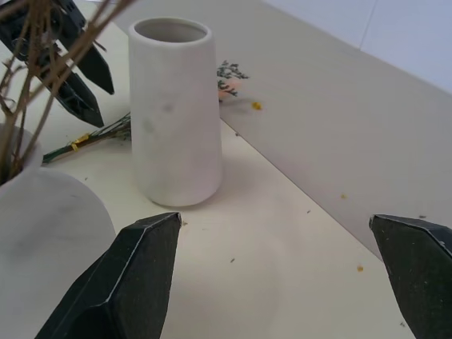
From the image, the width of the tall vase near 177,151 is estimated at 66mm.
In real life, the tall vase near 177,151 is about 147mm long.
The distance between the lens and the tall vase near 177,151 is 245mm.
